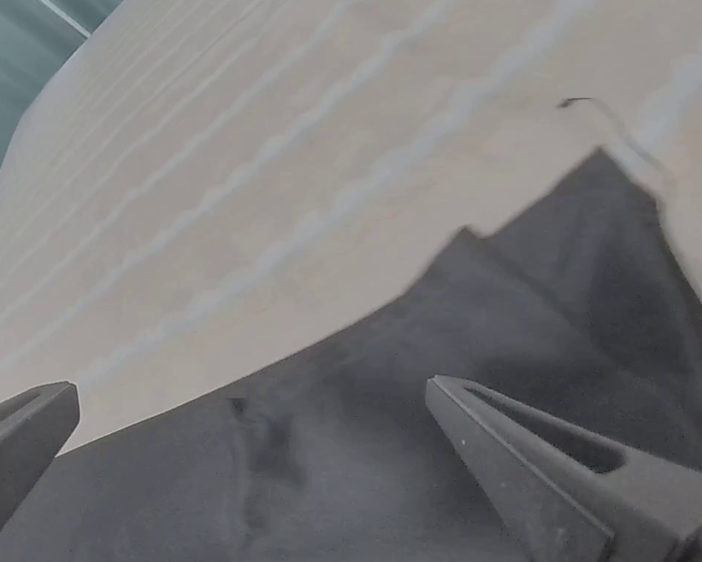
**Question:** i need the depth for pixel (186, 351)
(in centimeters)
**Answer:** Estimated at 22 centimeters.

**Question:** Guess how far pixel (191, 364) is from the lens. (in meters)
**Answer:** The camera is 0.21 meters from pixel (191, 364).

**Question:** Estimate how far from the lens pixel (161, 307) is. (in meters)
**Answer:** It's about 0.24 meters away.

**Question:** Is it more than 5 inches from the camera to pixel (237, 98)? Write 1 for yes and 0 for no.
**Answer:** 1

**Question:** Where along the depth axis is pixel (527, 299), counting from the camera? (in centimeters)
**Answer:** Its depth is about 14 centimeters.

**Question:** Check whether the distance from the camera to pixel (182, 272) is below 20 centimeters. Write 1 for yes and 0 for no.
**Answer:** 0

